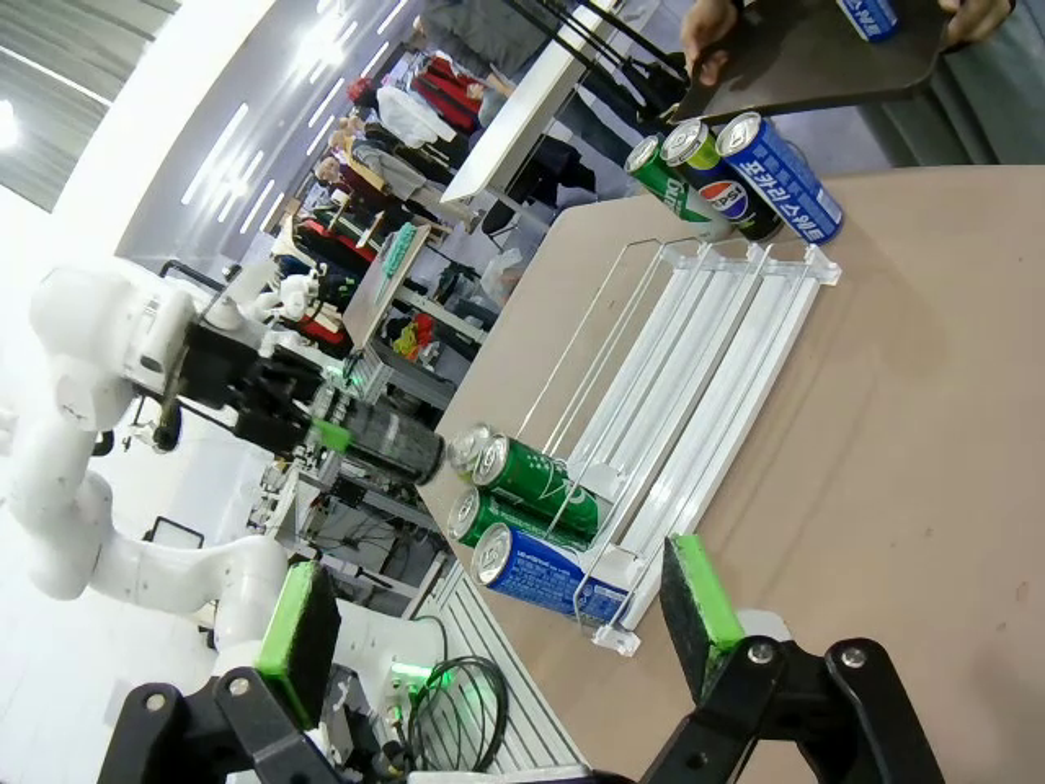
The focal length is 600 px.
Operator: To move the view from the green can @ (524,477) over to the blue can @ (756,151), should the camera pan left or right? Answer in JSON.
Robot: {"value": "right"}
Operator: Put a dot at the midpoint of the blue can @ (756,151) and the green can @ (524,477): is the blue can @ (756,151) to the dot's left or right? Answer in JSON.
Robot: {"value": "right"}
